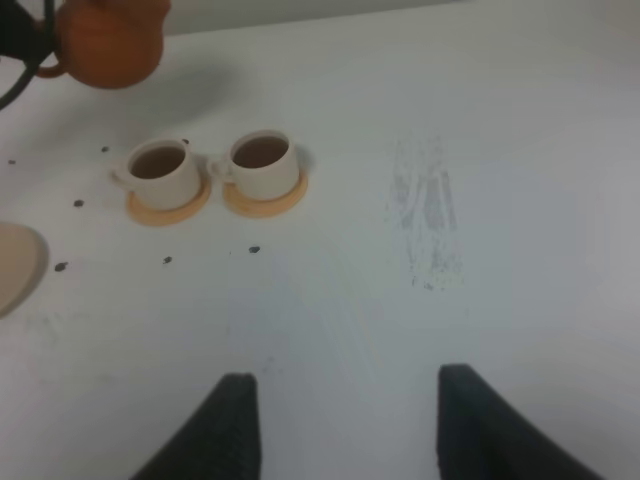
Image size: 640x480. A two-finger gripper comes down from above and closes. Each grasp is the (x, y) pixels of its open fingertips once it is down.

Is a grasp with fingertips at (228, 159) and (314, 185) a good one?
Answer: Yes

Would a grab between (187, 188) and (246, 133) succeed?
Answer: No

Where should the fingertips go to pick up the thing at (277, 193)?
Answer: [[228, 205], [298, 145]]

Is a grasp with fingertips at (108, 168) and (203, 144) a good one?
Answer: No

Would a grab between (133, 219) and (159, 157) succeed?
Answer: Yes

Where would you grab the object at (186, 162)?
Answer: [[119, 206], [207, 165]]

